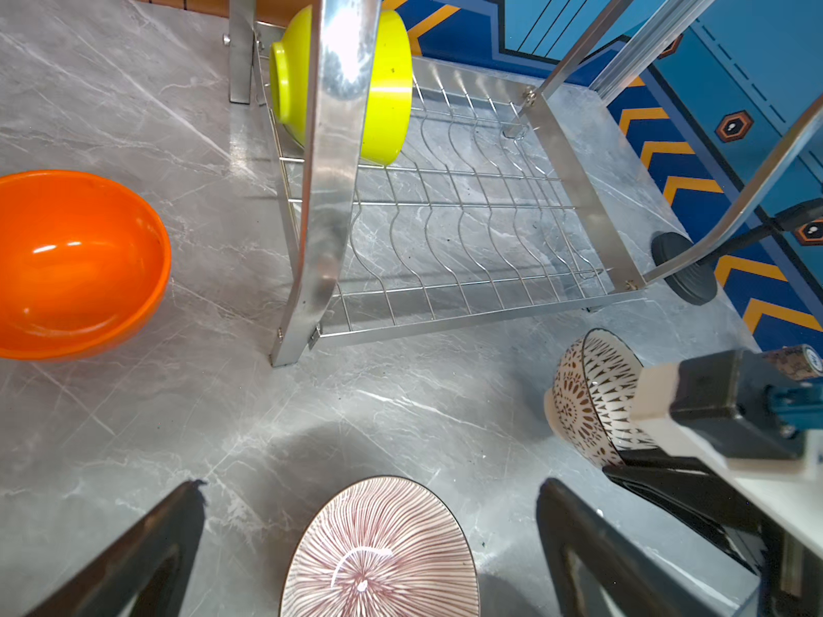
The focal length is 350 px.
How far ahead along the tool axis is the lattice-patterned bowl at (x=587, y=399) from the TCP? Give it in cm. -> approx. 13.7 cm
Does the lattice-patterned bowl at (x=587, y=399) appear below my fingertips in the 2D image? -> no
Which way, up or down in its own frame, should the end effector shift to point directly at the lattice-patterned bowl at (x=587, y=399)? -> down
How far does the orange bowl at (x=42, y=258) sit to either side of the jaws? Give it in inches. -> left 8.1 in
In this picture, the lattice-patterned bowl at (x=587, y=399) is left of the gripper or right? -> right
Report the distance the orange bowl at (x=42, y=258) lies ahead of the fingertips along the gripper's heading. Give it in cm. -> approx. 14.0 cm
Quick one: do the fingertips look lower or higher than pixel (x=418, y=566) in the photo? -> higher
